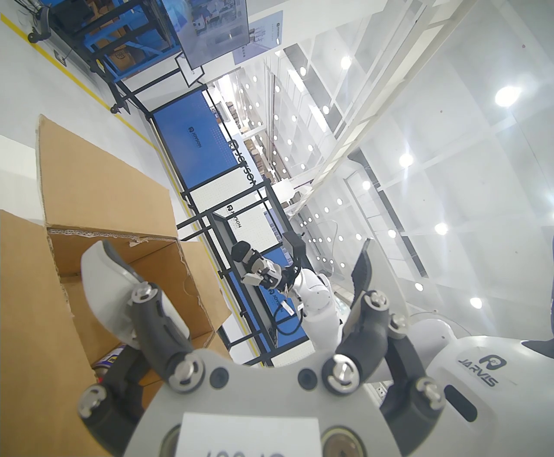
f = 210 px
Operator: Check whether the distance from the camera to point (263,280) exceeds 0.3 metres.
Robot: Yes
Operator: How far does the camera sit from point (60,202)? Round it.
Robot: ~0.2 metres
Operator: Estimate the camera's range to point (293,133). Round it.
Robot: ~5.6 metres
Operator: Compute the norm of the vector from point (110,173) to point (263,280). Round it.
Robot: ~0.3 metres
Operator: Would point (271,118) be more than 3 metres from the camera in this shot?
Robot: Yes
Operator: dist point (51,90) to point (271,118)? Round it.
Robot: ~4.7 metres
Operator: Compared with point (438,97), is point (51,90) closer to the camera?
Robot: Yes
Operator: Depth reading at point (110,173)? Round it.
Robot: ~0.3 metres
